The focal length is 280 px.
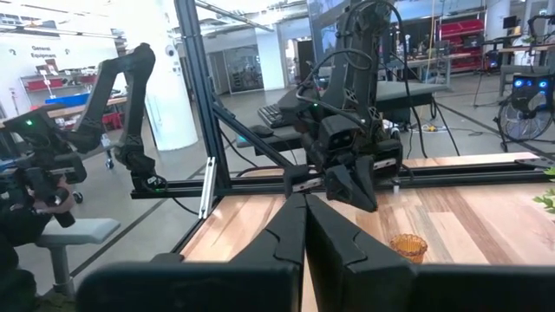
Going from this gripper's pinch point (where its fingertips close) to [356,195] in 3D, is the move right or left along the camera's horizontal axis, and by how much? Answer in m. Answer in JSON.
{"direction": "right", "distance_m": 0.094}

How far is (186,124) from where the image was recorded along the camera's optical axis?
3.93m

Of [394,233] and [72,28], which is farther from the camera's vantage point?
[72,28]

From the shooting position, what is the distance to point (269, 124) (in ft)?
3.52

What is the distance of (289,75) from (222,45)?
118.3 cm

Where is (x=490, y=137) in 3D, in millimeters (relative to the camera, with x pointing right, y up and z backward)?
(2382, 223, -3126)

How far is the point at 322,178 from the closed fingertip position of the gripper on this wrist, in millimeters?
309

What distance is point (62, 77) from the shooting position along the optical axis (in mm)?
4065

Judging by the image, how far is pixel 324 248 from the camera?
0.07 m

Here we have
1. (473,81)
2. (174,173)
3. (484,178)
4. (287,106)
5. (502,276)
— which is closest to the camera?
(502,276)

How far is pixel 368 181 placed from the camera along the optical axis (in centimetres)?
37.4

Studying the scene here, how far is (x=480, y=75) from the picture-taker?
4440 millimetres

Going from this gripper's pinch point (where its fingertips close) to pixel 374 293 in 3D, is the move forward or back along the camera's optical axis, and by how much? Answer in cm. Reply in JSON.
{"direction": "back", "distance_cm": 6.3}

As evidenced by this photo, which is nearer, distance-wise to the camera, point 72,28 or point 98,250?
point 98,250

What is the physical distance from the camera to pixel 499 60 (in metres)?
4.30

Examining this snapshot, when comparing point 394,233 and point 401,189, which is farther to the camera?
point 401,189

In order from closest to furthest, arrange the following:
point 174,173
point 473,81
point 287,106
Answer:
1. point 287,106
2. point 174,173
3. point 473,81

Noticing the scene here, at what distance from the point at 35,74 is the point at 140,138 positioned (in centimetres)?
446.3

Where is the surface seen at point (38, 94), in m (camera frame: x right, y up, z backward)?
(-3.345, 0.886, -3.914)

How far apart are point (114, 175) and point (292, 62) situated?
10.421ft

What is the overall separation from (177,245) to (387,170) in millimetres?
403

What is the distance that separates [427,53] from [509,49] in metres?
1.06

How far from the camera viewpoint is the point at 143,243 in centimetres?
214.1

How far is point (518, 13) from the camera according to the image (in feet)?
13.32

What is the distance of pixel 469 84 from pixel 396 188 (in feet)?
16.14

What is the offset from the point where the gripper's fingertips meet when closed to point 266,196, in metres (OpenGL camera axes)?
(-0.037, -0.077, -0.581)

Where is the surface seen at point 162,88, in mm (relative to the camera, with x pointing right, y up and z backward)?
(-1520, 906, -3719)
